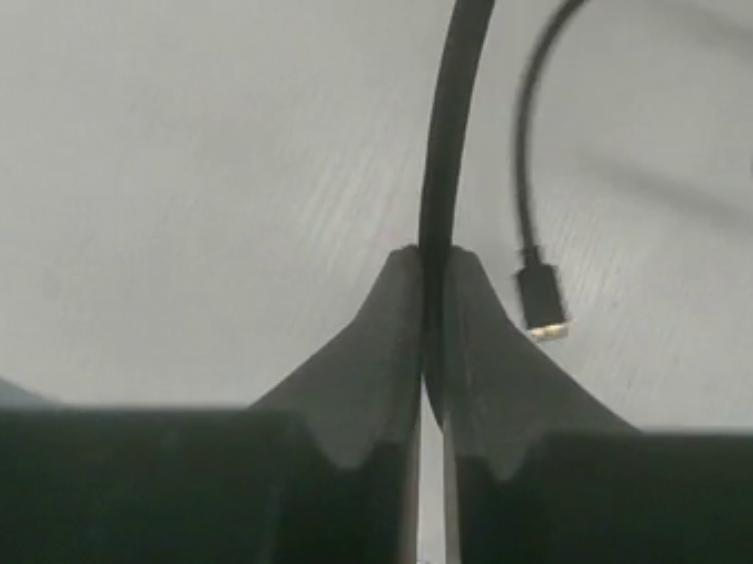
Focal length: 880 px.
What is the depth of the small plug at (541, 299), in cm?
40.3
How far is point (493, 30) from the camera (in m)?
0.417
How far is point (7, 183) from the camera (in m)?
0.403
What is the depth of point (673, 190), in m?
0.413
